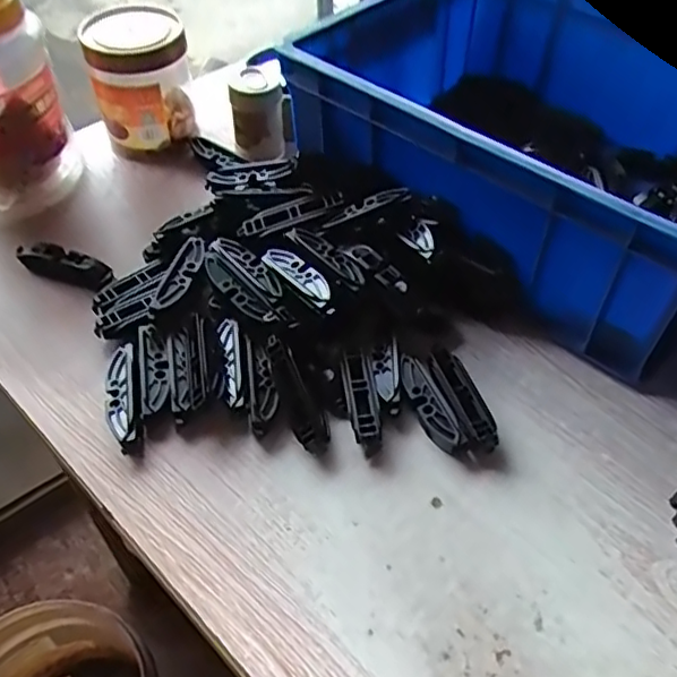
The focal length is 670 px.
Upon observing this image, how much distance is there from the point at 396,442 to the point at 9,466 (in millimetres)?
965

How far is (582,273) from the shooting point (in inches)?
16.41

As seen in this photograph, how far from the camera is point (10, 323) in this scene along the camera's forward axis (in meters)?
0.51

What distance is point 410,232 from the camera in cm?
46.4

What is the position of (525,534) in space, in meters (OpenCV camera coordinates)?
(0.106, 0.112, 0.378)

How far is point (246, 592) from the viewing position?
35.5cm

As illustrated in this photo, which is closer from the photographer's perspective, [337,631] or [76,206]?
[337,631]

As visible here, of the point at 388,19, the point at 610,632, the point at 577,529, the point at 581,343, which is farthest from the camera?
the point at 388,19

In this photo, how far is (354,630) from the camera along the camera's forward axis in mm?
346

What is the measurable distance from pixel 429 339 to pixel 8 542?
3.227ft

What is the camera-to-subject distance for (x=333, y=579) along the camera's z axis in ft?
1.20

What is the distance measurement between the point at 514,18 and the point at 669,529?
1.544ft

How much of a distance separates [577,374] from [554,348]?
2.6 cm

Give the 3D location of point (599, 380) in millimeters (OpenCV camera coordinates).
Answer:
(176, 29, 449)

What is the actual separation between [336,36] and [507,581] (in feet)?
1.37

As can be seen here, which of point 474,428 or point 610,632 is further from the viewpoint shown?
point 474,428

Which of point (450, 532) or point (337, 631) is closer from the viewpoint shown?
point (337, 631)

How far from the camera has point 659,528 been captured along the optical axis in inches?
14.95

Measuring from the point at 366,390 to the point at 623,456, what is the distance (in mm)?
163

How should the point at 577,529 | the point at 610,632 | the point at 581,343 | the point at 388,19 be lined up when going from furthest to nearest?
the point at 388,19 > the point at 581,343 > the point at 577,529 > the point at 610,632

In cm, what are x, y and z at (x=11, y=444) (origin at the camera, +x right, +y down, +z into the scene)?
(-58.7, 19.0, 119.7)

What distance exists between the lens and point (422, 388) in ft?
1.40

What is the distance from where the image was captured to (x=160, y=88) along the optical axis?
1.917 feet
